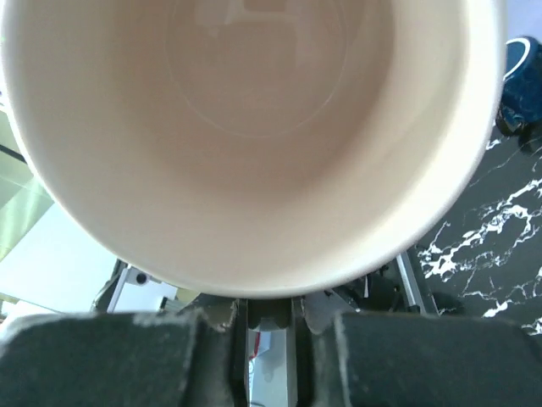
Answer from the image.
depth from camera for the spot at pixel <339, 88>
Use cm. No need to be exact. Answer: Its depth is about 13cm.
Depth-wise, which is further back, the spot at pixel <46, 253> or the spot at pixel <158, 88>? Answer: The spot at pixel <46, 253> sits farther back.
How far are the spot at pixel <158, 88> and the spot at pixel <46, 253> from each other (cm)? No need to be exact. Answer: Close to 221cm.
How far does the camera sit from the spot at pixel <295, 67> (cm)? No need to be exact. Answer: 13cm.
Going by depth from the camera, is the spot at pixel <284, 125> the nearer one relative to the spot at pixel <145, 39>? (Y/N) Answer: N.
how far away is the spot at pixel <262, 197> from the spot at pixel <284, 125>
Use cm. No need to be exact. Answer: ~4cm
